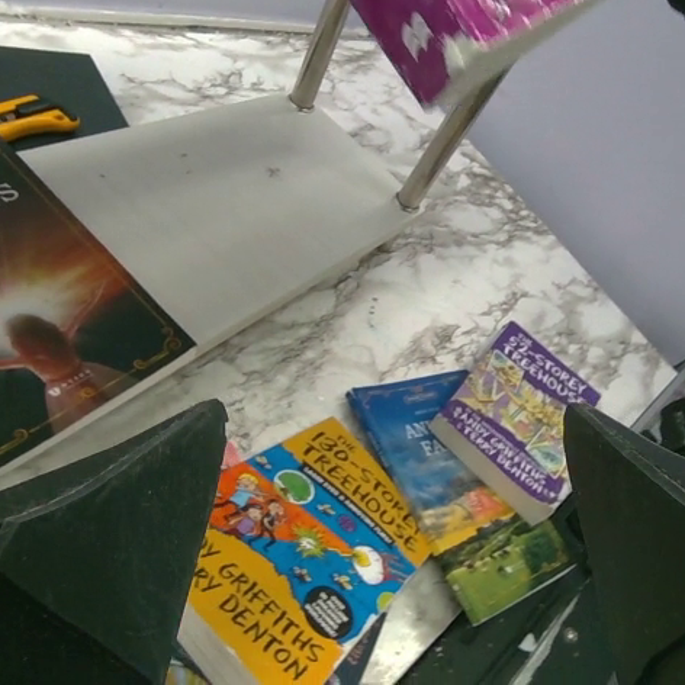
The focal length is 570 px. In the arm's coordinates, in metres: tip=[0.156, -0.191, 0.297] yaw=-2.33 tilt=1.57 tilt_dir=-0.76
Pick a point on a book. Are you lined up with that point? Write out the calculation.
Book: at (497, 560)
Going straight down, the gripper lands at: (229, 606)
Error right in the picture ≈ 0.210 m
Error up in the picture ≈ 0.075 m
Picture right, in the arm's axes = (cos(yaw), sin(yaw)) = (cos(-2.33), sin(-2.33)) = (-0.688, -0.725)
Picture up, in the arm's axes = (-sin(yaw), cos(yaw)) = (0.725, -0.688)
Move = error right * picture right + error up * picture up = 0.210 * (-0.688, -0.725) + 0.075 * (0.725, -0.688) = (-0.090, -0.204) m
Target = tip + move = (0.156, -0.191) + (-0.090, -0.204) = (0.066, -0.395) m
Length of the move = sqrt((-0.090)^2 + (-0.204)^2) = 0.223 m
Lined up (within 0.02 m)? 0.223 >= 0.02, so no
